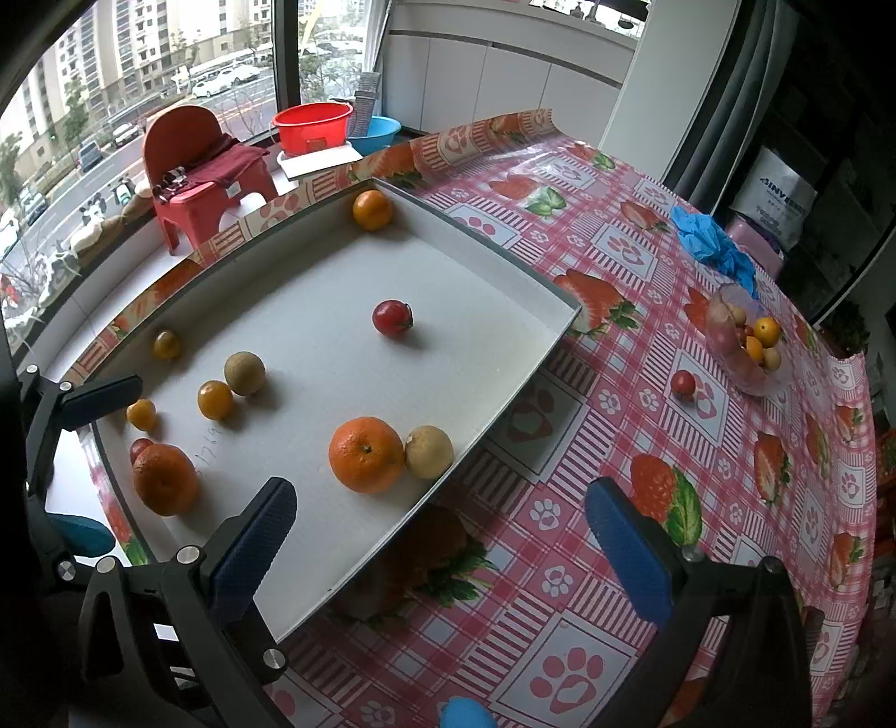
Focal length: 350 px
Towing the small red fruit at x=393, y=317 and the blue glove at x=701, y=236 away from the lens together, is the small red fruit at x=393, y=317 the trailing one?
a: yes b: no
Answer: a
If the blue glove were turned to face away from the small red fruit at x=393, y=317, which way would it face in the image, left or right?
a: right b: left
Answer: a
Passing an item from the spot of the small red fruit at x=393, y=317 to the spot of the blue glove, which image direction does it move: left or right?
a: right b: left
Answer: a
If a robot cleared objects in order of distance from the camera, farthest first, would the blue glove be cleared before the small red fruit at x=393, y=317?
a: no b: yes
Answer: b
